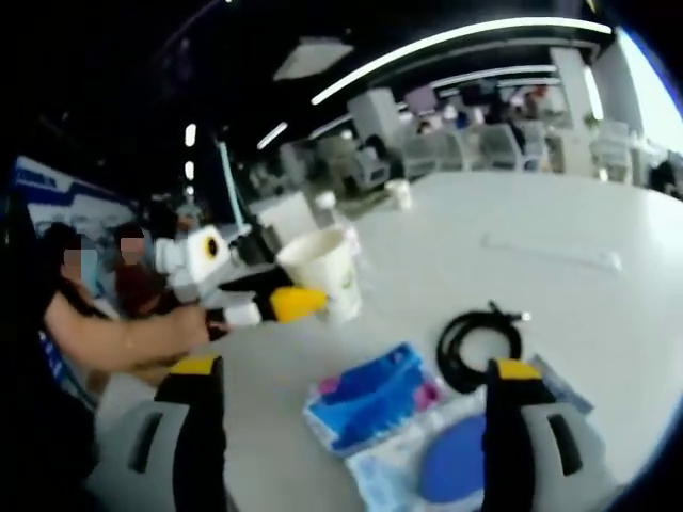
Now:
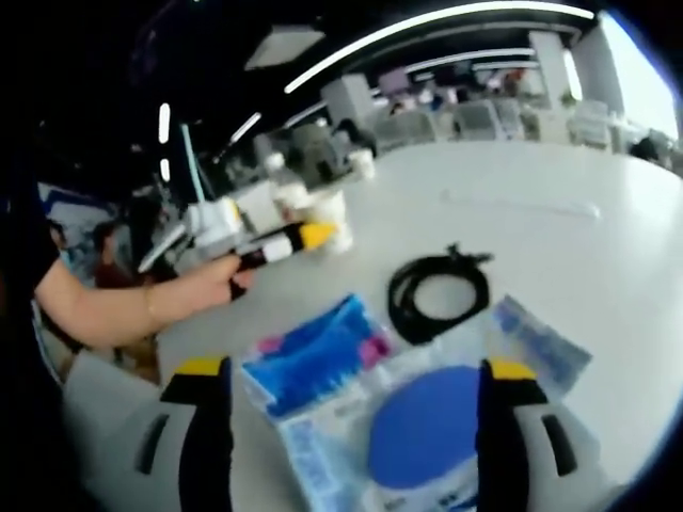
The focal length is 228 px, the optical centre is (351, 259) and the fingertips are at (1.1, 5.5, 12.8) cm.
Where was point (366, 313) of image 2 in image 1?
[420, 363]
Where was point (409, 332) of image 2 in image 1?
[456, 382]
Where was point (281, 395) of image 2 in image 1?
[343, 433]
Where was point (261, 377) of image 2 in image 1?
[326, 418]
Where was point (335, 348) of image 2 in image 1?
[392, 394]
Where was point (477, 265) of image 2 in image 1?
[513, 323]
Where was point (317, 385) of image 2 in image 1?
[376, 425]
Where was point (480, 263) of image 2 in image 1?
[516, 321]
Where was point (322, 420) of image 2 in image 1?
[384, 455]
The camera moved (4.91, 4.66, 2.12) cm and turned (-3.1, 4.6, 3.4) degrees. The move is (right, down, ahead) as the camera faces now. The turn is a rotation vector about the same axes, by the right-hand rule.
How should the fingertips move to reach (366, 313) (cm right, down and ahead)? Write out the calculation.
Match in image 1: (420, 363)
Lens distortion: too large to triangulate
Depth by eye ~ 19.4 cm
Right of the camera = (x - centre x) * depth / focal length = (366 - 351) * 19.4 / 228 = 1.3 cm
Down from the camera = (y - centre y) * depth / focal length = (313 - 259) * 19.4 / 228 = 4.6 cm
Offset = (right, down, depth) - fingertips = (1.3, 4.6, 19.4) - (1.1, 5.5, 12.8) = (0.2, -0.9, 6.6) cm
Is that point where the fingertips would close? no
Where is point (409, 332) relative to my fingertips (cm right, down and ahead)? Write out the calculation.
Match in image 1: (456, 382)
Lens distortion: too large to triangulate
Depth by eye ~ 19.0 cm
Right of the camera ~ 5.2 cm
Down from the camera ~ 6.4 cm
Offset = (right, down, depth) - fingertips = (5.2, 6.4, 19.0) - (1.1, 5.5, 12.8) = (4.1, 0.9, 6.2) cm
Is that point where the fingertips would close? no
